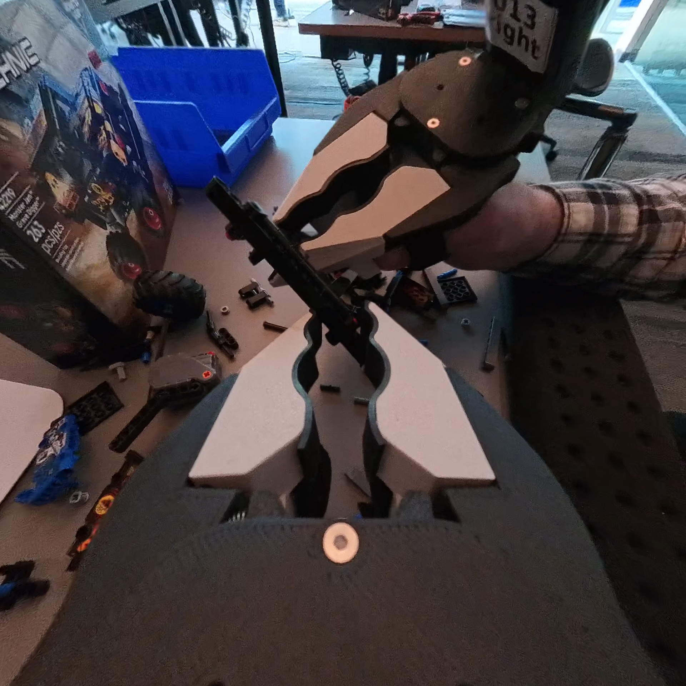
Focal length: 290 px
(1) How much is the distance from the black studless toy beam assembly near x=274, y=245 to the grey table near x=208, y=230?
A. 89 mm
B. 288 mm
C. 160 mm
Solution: B
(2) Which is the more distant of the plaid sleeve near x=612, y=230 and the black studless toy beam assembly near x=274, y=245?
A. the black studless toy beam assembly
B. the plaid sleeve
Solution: B
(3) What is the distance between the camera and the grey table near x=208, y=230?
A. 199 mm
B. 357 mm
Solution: B
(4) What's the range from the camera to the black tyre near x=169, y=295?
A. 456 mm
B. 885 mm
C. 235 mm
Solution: C
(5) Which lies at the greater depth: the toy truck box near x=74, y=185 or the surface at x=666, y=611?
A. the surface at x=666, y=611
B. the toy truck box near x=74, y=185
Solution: B
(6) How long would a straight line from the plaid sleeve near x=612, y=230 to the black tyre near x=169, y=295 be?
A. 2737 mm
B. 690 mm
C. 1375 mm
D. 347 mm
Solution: D
